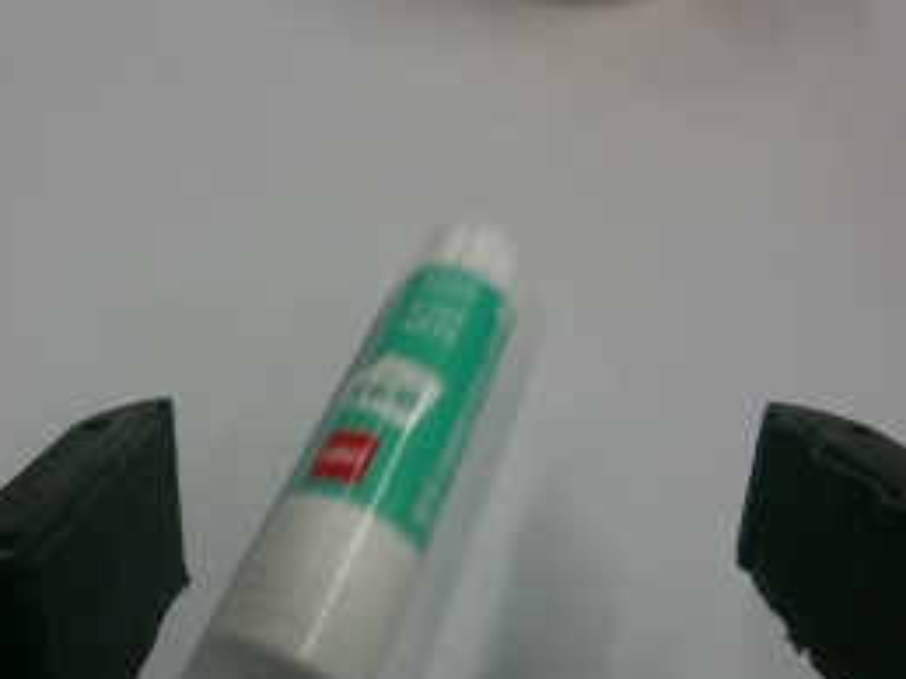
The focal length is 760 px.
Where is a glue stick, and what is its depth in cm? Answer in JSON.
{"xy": [302, 631], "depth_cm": 10.8}
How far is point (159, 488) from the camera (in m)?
0.092
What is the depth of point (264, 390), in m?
0.160
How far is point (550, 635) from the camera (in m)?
0.134
